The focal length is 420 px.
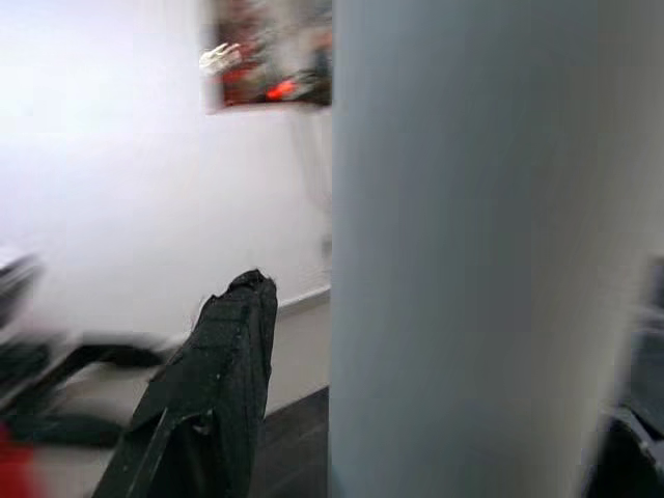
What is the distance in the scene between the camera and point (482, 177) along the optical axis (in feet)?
0.113

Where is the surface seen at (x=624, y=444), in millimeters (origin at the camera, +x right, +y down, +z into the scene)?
(43, 30, 62)

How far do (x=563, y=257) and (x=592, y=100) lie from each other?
0.043 feet

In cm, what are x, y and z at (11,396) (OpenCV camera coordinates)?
(-18.5, 8.9, 24.2)

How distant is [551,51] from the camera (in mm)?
31

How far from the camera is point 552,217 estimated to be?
0.115ft

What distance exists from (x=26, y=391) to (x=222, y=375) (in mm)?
258

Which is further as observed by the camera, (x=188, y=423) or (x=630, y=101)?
(x=188, y=423)

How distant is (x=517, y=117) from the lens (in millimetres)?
32

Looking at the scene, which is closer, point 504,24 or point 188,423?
point 504,24

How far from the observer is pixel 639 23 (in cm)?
3.0

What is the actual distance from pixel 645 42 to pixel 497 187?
0.014 meters

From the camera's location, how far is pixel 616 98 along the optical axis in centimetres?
3.2

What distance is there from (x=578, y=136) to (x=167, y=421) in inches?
2.36

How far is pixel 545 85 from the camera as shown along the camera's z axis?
0.031m

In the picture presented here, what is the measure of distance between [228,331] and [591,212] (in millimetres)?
58

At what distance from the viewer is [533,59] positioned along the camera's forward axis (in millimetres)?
31

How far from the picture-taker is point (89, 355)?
0.286 m

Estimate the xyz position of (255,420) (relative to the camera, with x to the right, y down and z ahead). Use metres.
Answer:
(-0.014, 0.032, 0.075)

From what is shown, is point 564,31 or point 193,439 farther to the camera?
point 193,439
